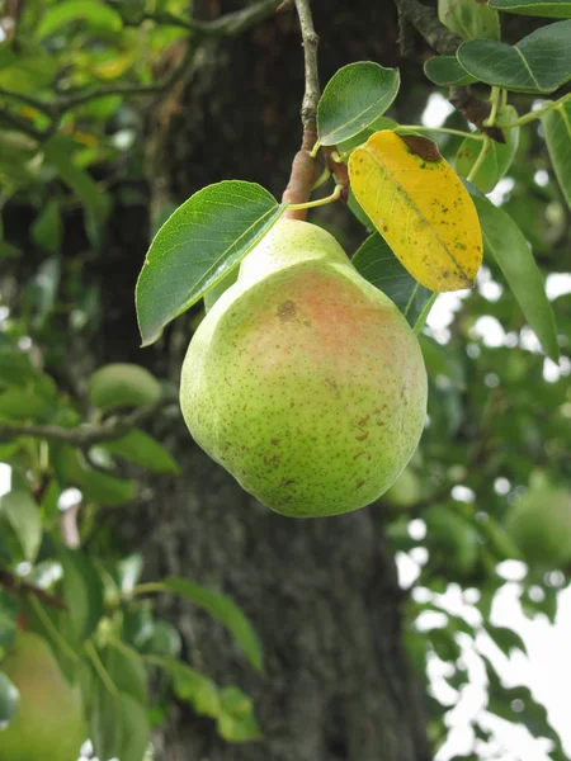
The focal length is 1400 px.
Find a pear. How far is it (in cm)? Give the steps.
Position in the image: (305, 379)
Edges: (277, 225), (330, 514)
Size in pixels = √((330 - 277)² + (514 - 225)²) = 294 px
Real size ≈ 9.0 cm
Depth = focal length · real size / size in pixels = 1400 · 9.0 / 294 = 42.9 cm
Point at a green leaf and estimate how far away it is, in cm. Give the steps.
Position in the image: (201, 249)
Edges: (138, 325), (259, 185)
Size in pixels = √((259 - 138)² + (325 - 185)²) = 185 px
Real size ≈ 5.6 cm
Depth = focal length · real size / size in pixels = 1400 · 5.6 / 185 = 42.4 cm
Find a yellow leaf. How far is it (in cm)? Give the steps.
Position in the image: (419, 208)
Edges: (371, 136), (470, 287)
Size in pixels = √((470 - 371)² + (287 - 136)²) = 181 px
Real size ≈ 5.5 cm
Depth = focal length · real size / size in pixels = 1400 · 5.5 / 181 = 42.5 cm
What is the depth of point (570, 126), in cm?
49.7
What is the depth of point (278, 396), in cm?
41.6
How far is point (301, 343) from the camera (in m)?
0.42
